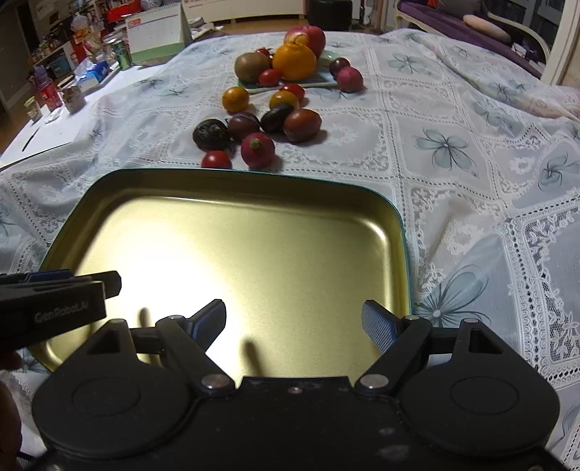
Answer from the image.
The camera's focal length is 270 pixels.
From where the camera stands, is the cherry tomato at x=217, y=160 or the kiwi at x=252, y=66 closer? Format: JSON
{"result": "cherry tomato"}
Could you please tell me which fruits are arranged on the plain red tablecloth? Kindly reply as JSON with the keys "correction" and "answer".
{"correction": "The tablecloth is not plain red; it is pale grey-white with a floral and lace-like pattern.", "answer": "An assortment of small red, orange, brown and dark round fruit-like items is on it."}
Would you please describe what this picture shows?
A black gripper is held over a shiny gold-coloured tray on a patterned cloth, with a group of colourful fruit-like items behind it and assorted household objects in the background.
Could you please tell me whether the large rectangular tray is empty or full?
It is empty.
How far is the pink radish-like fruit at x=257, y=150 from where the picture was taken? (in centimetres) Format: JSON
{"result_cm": 25.1}
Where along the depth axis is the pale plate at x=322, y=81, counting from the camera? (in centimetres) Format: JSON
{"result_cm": 39.0}
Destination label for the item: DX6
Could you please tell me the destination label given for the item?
The destination label is DX6.
